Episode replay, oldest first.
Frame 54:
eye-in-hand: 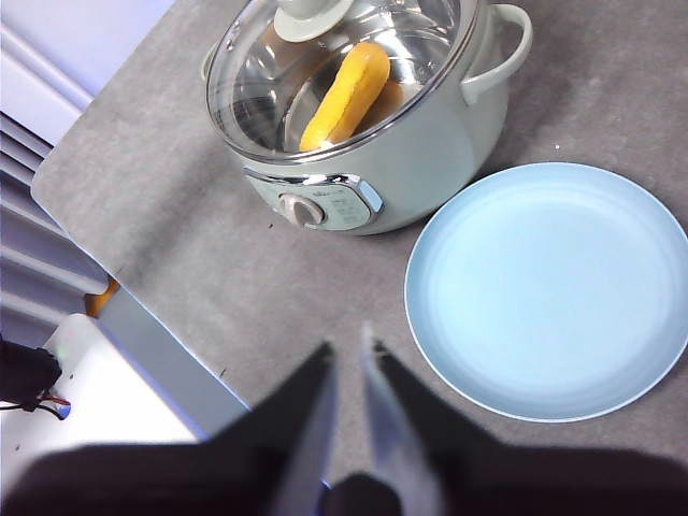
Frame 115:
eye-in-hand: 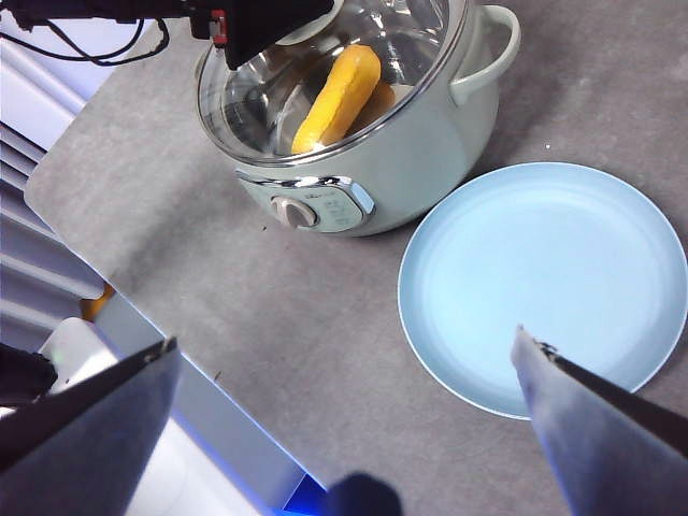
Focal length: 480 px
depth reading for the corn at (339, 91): 0.434m.
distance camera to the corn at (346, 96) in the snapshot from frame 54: 0.430m.
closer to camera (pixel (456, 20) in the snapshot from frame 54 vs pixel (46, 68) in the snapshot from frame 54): Pixel (456, 20) in the snapshot from frame 54.
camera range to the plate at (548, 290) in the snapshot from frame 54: 0.367m.
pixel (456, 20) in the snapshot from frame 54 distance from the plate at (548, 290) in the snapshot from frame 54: 0.214m.
